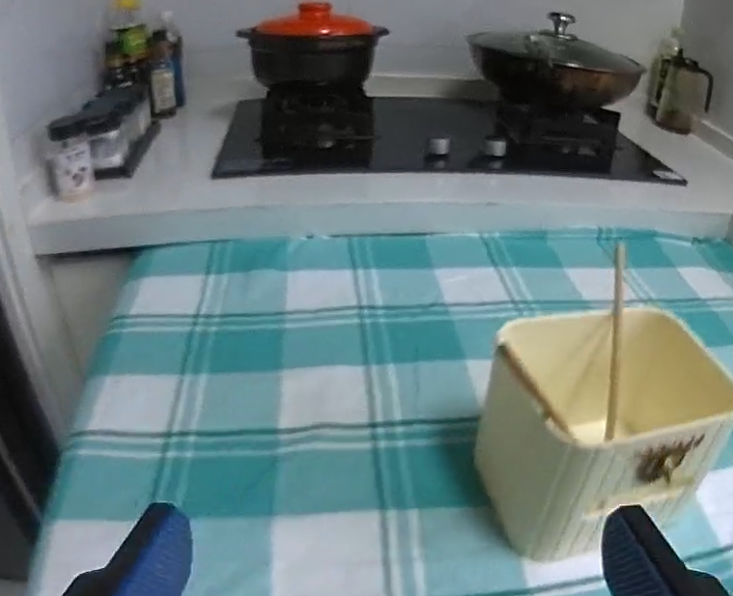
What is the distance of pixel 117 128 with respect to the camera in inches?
31.63

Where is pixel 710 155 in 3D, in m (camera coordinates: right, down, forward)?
(0.708, -0.313, 1.072)

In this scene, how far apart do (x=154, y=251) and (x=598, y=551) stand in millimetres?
623

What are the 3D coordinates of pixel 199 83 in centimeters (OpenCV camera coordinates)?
(-35.8, -46.4, 119.1)

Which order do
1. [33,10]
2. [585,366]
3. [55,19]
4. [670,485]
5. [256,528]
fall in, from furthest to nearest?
[55,19] → [33,10] → [585,366] → [256,528] → [670,485]

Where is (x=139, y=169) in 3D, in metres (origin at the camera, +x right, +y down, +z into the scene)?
(-0.346, -0.200, 0.853)

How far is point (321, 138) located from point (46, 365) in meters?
0.539

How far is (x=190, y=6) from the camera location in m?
1.096

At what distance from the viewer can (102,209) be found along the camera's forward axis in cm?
73.4

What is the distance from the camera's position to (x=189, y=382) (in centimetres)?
54.2

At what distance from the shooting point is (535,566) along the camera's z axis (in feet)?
1.254

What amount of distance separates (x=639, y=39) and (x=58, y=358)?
1.363m

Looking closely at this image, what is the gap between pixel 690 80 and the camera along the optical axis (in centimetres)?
112.5

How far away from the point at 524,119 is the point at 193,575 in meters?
0.898

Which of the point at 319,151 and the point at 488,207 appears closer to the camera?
the point at 488,207

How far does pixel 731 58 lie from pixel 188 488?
4.196 ft

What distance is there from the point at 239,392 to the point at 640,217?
0.616m

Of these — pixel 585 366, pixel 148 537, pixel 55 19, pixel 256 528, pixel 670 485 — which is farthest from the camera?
pixel 55 19

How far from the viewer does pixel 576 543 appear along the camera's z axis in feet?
1.237

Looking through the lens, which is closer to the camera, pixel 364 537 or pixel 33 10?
pixel 364 537

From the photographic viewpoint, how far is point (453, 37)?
3.942 feet

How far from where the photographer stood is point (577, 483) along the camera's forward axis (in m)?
0.337

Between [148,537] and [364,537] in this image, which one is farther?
[364,537]
